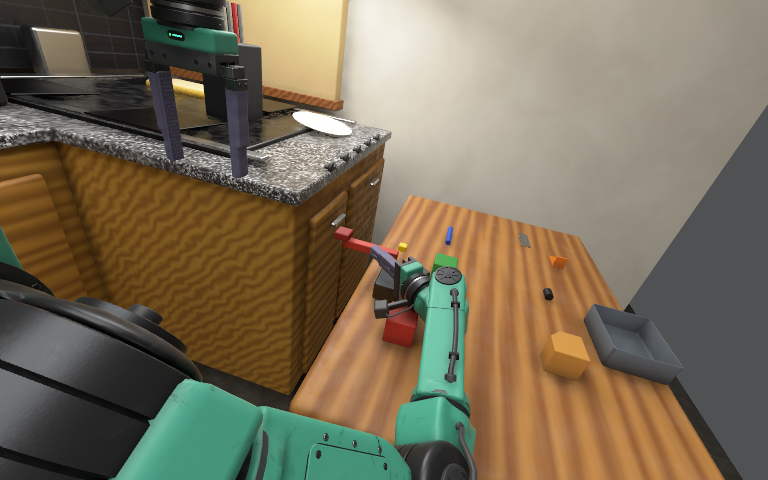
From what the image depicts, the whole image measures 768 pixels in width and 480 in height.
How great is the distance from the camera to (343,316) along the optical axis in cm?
62.9

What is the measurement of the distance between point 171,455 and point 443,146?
194.4 centimetres

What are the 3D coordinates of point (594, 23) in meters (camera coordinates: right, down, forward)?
(0.971, -0.999, 1.492)

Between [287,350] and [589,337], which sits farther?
[287,350]

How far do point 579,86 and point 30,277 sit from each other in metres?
2.010

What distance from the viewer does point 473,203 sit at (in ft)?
6.605

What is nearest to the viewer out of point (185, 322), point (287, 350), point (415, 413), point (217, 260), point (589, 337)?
point (415, 413)

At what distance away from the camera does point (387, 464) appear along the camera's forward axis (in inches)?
8.61

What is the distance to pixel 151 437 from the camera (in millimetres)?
118

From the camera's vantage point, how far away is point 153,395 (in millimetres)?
121

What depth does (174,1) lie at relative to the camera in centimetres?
29.3

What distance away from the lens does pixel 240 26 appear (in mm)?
1199

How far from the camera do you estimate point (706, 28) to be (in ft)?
4.611

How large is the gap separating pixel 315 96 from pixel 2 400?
190.8cm

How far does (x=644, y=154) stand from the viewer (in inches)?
65.72

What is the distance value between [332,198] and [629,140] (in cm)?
158.2

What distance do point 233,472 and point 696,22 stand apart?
2.172m

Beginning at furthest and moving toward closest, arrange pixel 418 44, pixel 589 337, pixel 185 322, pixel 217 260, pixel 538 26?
pixel 418 44
pixel 538 26
pixel 185 322
pixel 217 260
pixel 589 337

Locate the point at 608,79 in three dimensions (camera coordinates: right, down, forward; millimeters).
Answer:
(1090, -780, 1570)

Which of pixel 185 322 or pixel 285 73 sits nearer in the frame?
pixel 185 322

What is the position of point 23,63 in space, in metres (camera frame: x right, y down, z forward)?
(-1.603, -0.785, 1.438)

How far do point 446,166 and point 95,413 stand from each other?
197.2cm

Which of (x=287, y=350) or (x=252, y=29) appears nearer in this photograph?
(x=287, y=350)
